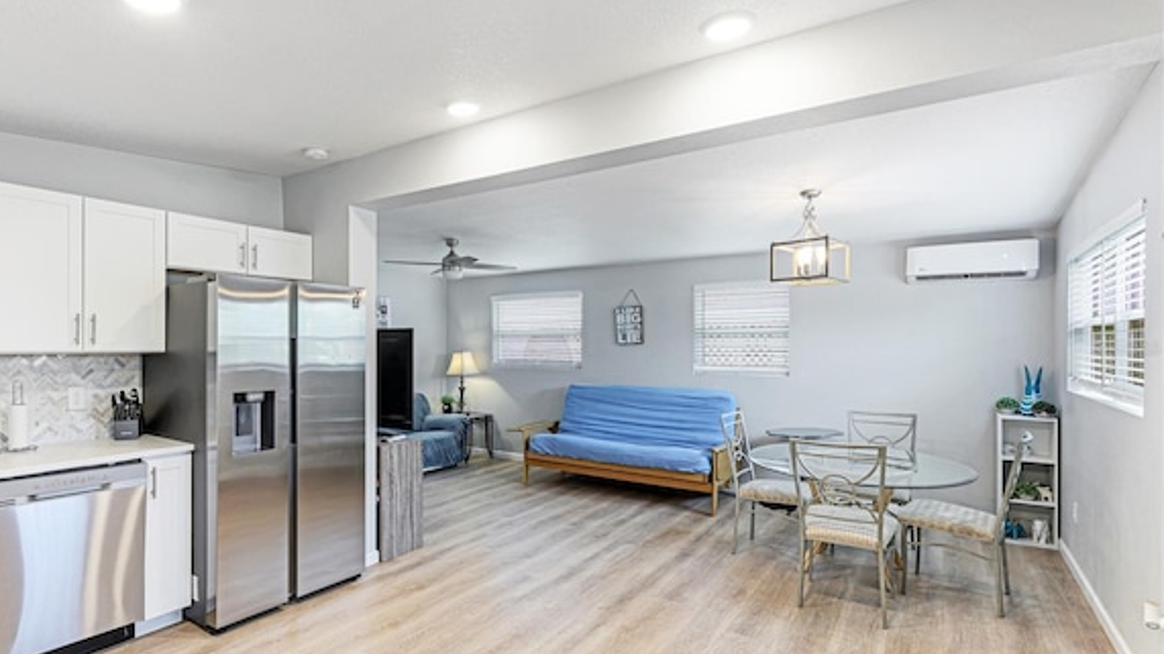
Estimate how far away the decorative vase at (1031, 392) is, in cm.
473.8
